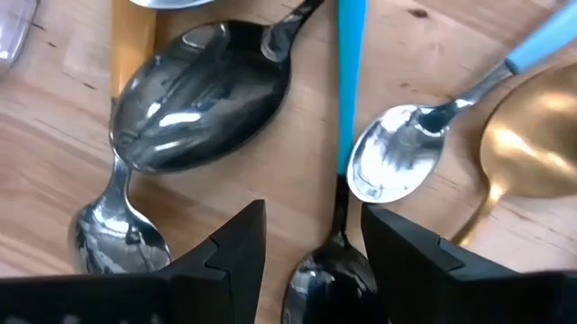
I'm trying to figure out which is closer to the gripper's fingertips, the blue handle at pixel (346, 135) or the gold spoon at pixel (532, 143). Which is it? The blue handle.
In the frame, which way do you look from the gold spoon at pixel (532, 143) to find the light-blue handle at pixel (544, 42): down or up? Up.
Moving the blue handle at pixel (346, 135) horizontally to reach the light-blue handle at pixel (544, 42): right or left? Right.
